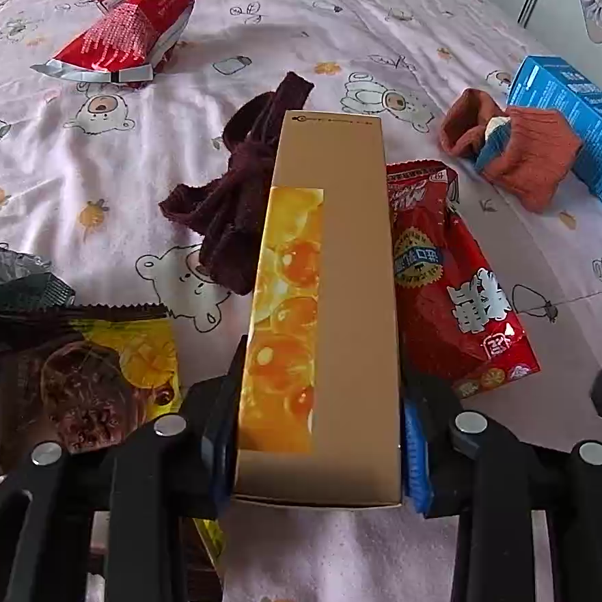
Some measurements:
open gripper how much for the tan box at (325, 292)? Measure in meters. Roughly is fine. My estimate is 0.03 m.
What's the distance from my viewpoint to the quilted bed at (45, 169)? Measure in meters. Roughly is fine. Maybe 0.17 m.
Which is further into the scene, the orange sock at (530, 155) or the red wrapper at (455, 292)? The orange sock, it's more distant.
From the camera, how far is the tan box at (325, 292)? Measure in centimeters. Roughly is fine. Maybe 10 cm.
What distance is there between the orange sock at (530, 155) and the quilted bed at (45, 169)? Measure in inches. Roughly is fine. Looks like 10 in.
